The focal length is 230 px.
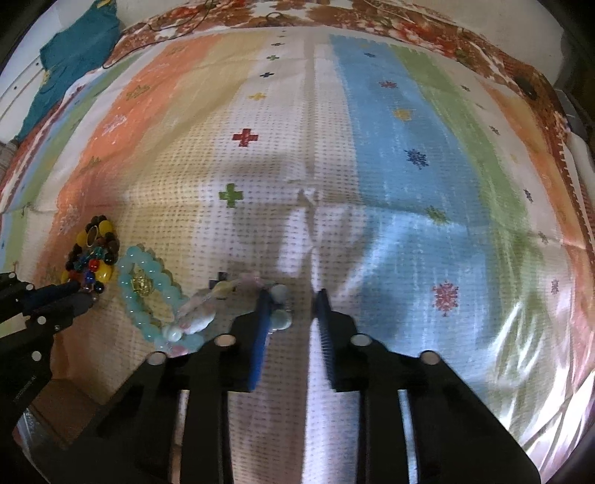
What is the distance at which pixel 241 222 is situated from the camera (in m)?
0.135

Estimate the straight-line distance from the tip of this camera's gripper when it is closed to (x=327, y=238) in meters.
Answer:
0.043

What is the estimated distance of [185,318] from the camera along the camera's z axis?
0.361ft

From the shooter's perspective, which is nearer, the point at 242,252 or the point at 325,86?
the point at 242,252

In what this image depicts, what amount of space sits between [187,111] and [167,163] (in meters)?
0.075

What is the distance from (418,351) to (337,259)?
7.5 cm

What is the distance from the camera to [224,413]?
47mm

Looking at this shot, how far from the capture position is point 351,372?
2.47 inches

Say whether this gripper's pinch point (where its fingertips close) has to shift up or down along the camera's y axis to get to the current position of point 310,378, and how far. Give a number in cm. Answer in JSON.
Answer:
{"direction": "down", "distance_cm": 3.3}

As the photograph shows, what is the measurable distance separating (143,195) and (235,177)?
0.076m

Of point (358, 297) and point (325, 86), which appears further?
point (325, 86)

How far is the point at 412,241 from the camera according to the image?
13.1 centimetres

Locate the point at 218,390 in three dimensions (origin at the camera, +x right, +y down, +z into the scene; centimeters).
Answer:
(-2.2, 4.2, 5.3)

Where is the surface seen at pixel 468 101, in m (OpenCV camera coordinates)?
(0.269, -0.223, 0.229)

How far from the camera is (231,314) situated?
0.388 feet

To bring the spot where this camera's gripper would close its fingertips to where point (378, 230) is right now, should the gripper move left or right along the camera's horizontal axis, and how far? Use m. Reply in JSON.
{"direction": "right", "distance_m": 0.047}

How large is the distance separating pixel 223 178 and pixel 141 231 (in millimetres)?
71

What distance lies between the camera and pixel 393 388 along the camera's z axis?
52 millimetres

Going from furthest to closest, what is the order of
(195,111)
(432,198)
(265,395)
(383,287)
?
(195,111) > (432,198) > (383,287) > (265,395)

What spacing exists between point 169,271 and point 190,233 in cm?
2.8

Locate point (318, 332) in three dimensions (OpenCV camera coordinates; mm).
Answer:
(11, 46, 112)

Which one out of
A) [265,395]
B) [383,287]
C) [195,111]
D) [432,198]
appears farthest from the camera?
[195,111]

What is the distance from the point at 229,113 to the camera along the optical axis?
0.569 ft

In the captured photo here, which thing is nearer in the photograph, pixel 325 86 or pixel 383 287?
pixel 383 287

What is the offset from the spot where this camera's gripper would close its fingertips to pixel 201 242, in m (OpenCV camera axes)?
(-0.059, -0.037, 0.002)

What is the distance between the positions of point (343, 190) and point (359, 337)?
9.7cm

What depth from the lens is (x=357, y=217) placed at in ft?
0.435
